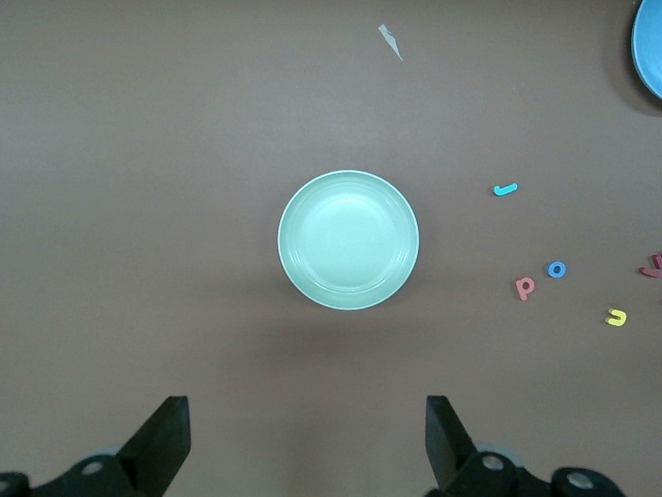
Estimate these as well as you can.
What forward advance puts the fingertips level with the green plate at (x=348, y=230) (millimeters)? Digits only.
423

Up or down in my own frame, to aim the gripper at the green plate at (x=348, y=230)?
up

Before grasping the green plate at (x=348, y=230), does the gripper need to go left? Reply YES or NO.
NO

